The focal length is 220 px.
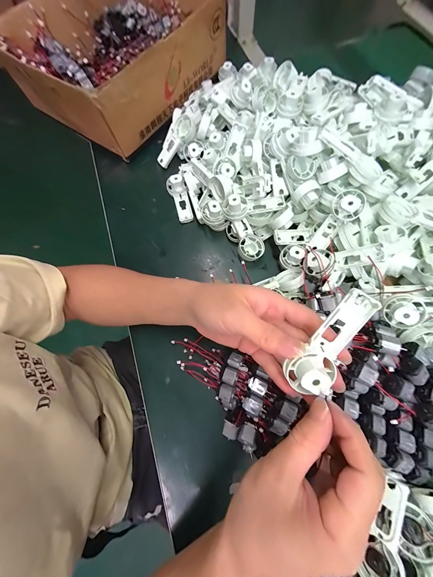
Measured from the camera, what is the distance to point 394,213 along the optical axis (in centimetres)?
28.1

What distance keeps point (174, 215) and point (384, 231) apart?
0.314m

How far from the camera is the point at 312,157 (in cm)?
31.1

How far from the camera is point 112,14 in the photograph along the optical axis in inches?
19.06

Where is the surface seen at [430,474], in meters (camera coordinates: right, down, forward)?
(0.231, 0.201, 0.237)

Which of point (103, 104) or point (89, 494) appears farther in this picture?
point (103, 104)

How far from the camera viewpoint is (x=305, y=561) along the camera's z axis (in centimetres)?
12.6

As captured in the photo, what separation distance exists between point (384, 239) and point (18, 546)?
1.537 ft

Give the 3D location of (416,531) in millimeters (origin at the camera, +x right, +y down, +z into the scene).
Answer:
(191, 232, 209)

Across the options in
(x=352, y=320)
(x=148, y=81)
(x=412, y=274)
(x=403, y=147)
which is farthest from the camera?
(x=148, y=81)

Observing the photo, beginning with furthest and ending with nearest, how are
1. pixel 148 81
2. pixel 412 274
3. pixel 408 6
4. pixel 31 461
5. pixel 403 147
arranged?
pixel 408 6
pixel 148 81
pixel 403 147
pixel 412 274
pixel 31 461

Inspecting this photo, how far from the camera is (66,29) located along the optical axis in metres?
0.482

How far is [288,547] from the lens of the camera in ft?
0.429

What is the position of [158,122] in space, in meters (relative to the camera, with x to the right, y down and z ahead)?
(-0.117, -0.332, 0.439)

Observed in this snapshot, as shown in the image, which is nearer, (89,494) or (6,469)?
(6,469)

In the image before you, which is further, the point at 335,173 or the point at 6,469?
the point at 335,173

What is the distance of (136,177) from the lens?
16.97 inches

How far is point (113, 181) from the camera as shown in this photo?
431mm

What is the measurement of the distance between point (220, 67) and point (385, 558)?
0.812 m

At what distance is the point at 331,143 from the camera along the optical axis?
0.272 meters

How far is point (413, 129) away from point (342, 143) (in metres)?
0.161

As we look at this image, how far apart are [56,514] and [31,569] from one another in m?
0.044

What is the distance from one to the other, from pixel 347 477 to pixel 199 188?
0.408m
